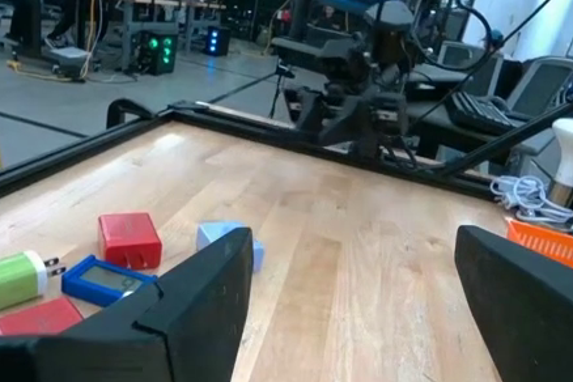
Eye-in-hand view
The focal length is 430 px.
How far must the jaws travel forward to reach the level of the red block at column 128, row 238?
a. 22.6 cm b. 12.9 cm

a

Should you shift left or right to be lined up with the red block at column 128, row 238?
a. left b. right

a

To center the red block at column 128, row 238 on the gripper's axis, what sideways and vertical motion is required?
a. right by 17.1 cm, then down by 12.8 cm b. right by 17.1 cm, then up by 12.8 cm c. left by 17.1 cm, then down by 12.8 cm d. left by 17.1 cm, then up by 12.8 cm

c

